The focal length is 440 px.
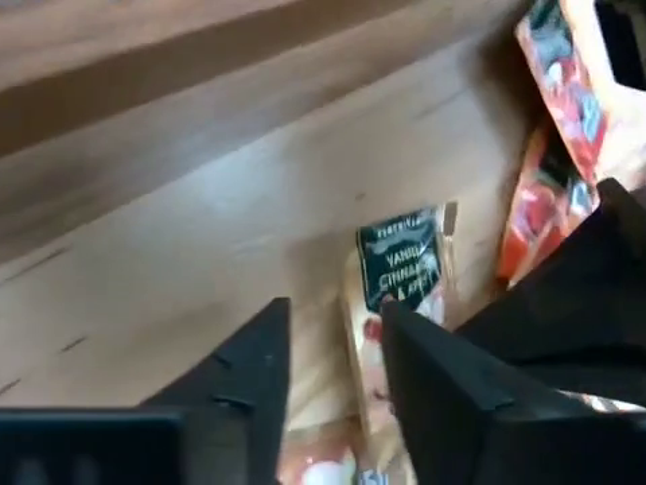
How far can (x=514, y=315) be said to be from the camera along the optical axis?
148 mm

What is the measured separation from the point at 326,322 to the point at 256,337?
0.205 ft

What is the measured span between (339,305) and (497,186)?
0.090 meters

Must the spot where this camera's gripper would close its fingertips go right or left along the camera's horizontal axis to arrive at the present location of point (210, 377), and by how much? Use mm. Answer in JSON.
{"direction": "left", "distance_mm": 22}

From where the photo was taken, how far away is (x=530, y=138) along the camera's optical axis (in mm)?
195

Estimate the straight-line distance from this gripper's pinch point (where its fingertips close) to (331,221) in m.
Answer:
0.041

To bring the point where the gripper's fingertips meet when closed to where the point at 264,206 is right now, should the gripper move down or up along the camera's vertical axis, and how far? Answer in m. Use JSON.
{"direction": "up", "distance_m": 0.031}

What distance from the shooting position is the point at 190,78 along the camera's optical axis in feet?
0.376

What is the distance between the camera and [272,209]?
0.129 m

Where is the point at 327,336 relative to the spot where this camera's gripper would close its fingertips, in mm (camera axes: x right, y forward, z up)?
(-4, 31, -10)

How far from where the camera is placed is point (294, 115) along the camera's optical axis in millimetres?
132

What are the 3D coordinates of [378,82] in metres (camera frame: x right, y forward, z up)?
(0.019, 0.149, 0.054)

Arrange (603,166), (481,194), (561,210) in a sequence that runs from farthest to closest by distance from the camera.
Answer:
(603,166) > (561,210) > (481,194)

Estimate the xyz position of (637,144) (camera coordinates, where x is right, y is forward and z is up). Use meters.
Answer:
(0.174, 0.248, 0.054)

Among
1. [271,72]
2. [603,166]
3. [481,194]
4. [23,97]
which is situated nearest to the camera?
[23,97]

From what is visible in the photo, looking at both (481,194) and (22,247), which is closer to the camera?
(22,247)

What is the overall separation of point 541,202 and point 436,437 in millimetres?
148

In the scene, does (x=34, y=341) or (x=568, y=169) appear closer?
(x=34, y=341)

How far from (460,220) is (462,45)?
6.8 cm

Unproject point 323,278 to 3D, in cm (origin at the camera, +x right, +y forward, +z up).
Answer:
(0.0, 14.0, -1.1)

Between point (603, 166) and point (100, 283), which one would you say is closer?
point (100, 283)

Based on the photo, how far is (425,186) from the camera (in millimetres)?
162

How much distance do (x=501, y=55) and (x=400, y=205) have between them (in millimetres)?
84

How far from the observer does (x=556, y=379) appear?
0.460ft

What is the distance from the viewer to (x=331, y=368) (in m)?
0.142

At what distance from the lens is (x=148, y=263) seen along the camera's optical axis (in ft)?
0.362

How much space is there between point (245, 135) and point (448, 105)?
0.279 feet
